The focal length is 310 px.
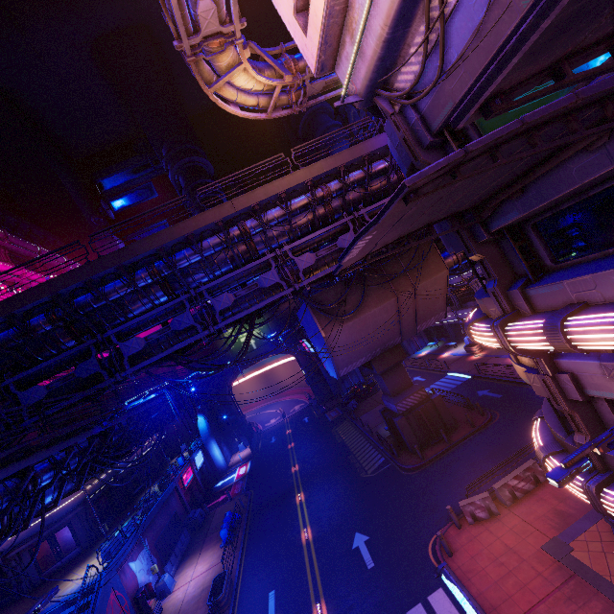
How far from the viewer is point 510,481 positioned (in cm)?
1473

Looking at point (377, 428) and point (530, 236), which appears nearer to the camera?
point (530, 236)

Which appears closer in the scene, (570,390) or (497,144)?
(497,144)

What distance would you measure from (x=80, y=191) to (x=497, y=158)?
76.3 metres

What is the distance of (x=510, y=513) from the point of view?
14.0m

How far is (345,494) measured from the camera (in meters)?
22.5

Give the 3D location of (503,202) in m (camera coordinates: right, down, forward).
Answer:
(4.63, -2.46, 7.24)

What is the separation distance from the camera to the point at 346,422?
3656 centimetres

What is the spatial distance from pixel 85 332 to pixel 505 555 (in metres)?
21.5

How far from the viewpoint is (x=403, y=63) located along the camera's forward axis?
704 centimetres

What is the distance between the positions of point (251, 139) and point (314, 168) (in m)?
65.9

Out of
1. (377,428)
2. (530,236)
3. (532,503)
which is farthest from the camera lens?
(377,428)

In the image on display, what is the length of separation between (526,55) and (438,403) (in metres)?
24.7

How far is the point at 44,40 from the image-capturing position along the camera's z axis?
150 ft

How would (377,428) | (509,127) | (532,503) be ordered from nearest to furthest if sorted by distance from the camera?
(509,127) < (532,503) < (377,428)

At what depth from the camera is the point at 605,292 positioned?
20.0ft

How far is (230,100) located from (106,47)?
53.5 m

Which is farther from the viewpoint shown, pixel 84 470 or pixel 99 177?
pixel 99 177

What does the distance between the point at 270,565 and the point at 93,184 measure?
7743cm

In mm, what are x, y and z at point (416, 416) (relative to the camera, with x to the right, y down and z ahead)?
(8219, 8219, 22969)

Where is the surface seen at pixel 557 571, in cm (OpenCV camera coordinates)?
(894, 942, 1094)

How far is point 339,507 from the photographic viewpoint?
21453 millimetres

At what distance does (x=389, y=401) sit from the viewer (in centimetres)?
2425
